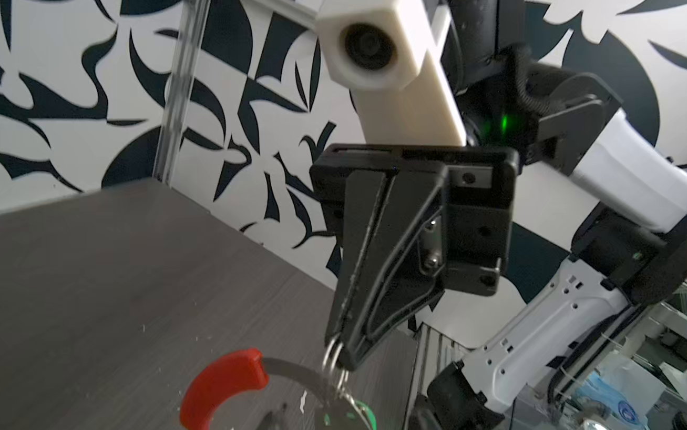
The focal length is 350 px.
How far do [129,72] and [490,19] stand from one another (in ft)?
2.435

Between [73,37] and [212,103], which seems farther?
[212,103]

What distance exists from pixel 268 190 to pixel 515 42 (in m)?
0.681

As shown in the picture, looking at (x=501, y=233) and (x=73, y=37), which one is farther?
(x=73, y=37)

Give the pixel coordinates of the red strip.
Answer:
[223,388]

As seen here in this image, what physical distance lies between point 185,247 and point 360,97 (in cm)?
61.7

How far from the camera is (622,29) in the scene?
57.4cm

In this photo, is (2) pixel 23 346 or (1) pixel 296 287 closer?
(2) pixel 23 346

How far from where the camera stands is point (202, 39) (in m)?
0.801

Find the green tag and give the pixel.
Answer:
[367,413]

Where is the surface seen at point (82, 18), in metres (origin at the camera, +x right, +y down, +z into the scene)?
(-0.430, -0.302, 0.596)

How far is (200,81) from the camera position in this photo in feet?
2.713

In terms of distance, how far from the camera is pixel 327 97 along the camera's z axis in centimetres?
74.2

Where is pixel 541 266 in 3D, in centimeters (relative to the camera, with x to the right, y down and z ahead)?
(39.1, 9.5, 69.1)

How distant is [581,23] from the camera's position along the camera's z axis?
0.587 m

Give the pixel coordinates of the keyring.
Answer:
[298,369]

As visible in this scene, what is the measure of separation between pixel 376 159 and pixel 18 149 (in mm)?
694

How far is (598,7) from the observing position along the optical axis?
0.576 metres

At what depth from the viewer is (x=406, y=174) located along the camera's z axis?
0.522 ft

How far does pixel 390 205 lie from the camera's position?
0.153 metres
